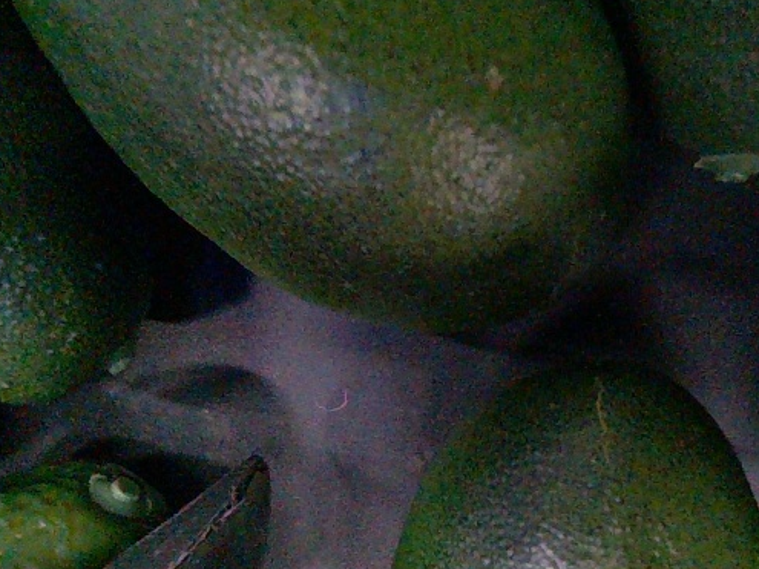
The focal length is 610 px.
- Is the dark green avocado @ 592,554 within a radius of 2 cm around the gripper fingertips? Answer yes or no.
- no
